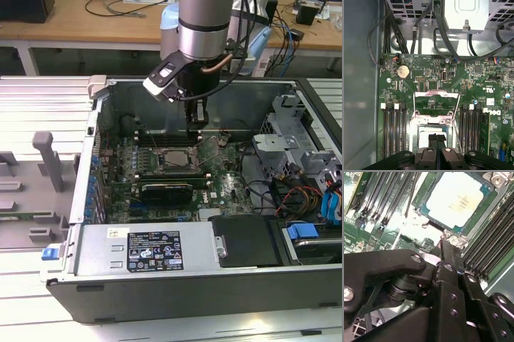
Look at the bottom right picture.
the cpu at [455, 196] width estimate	0.04 meters.
